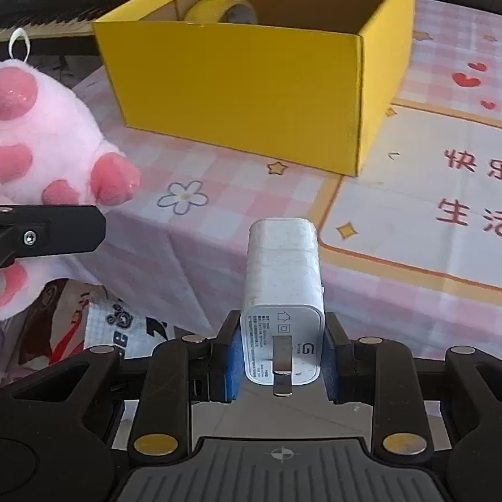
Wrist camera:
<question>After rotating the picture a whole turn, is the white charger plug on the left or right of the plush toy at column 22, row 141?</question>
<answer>Right</answer>
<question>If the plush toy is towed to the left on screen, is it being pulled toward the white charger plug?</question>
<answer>No</answer>
